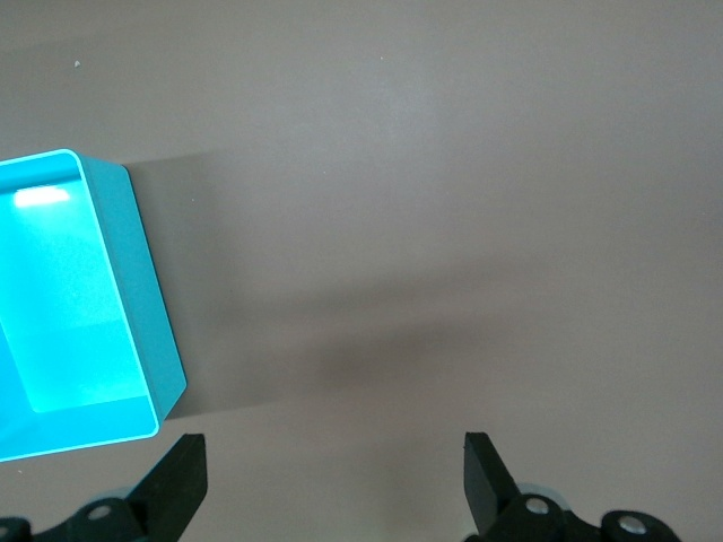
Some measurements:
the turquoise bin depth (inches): 20
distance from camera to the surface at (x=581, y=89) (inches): 20
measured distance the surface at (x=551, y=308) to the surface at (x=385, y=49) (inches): 15
